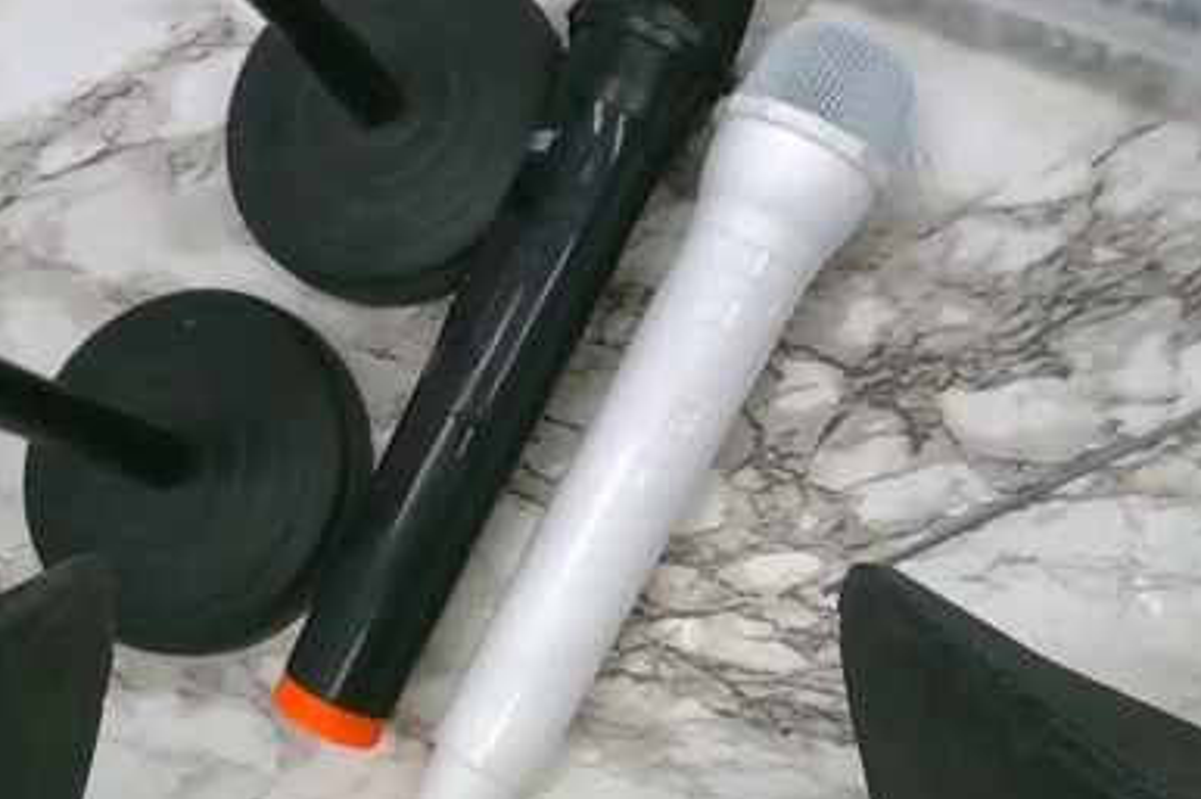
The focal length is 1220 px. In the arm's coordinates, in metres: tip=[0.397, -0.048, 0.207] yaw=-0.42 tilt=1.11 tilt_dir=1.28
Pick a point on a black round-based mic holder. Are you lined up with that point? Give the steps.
Black round-based mic holder: pixel (378, 216)
Spot straight below the gripper: (683, 655)
Gap right in the picture ≈ -0.082 m
Gap up in the picture ≈ 0.127 m
Picture right, in the arm's axes = (cos(yaw), sin(yaw)) = (cos(-0.42), sin(-0.42)) = (0.913, -0.408)
Picture up, in the arm's axes = (-sin(yaw), cos(yaw)) = (0.408, 0.913)
Move = gap right × picture right + gap up × picture up = -0.082 × (0.913, -0.408) + 0.127 × (0.408, 0.913) = (-0.023, 0.149) m
Target = tip + move = (0.397, -0.048) + (-0.023, 0.149) = (0.374, 0.101) m
Length of the move = √((-0.023)² + 0.149²) = 0.151 m
Lined up (within 0.02 m)? 0.151 ≥ 0.02, so no
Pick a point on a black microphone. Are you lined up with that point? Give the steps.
Black microphone: pixel (661, 23)
Spot straight below the gripper: (683, 655)
Gap right in the picture ≈ 0.007 m
Gap up in the picture ≈ 0.160 m
Picture right, in the arm's axes = (cos(yaw), sin(yaw)) = (cos(-0.42), sin(-0.42)) = (0.913, -0.408)
Picture up, in the arm's axes = (-sin(yaw), cos(yaw)) = (0.408, 0.913)
Move = gap right × picture right + gap up × picture up = 0.007 × (0.913, -0.408) + 0.160 × (0.408, 0.913) = (0.072, 0.143) m
Target = tip + move = (0.397, -0.048) + (0.072, 0.143) = (0.469, 0.095) m
Length of the move = √(0.072² + 0.143²) = 0.160 m
Lined up (within 0.02 m)? 0.160 ≥ 0.02, so no
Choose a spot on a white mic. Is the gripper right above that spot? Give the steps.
White mic: pixel (807, 153)
Spot straight below the gripper: (683, 655)
Gap right in the picture ≈ 0.041 m
Gap up in the picture ≈ 0.120 m
Picture right, in the arm's axes = (cos(yaw), sin(yaw)) = (cos(-0.42), sin(-0.42)) = (0.913, -0.408)
Picture up, in the arm's axes = (-sin(yaw), cos(yaw)) = (0.408, 0.913)
Move = gap right × picture right + gap up × picture up = 0.041 × (0.913, -0.408) + 0.120 × (0.408, 0.913) = (0.086, 0.093) m
Target = tip + move = (0.397, -0.048) + (0.086, 0.093) = (0.483, 0.045) m
Length of the move = √(0.086² + 0.093²) = 0.127 m
Lined up (within 0.02 m)? 0.127 ≥ 0.02, so no
